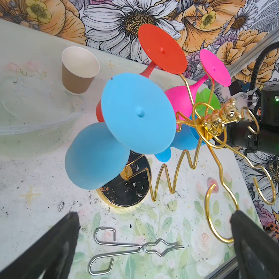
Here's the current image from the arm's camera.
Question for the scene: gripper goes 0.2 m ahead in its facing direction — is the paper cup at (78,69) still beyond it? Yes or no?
Yes
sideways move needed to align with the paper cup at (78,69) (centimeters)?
18.2 to the left
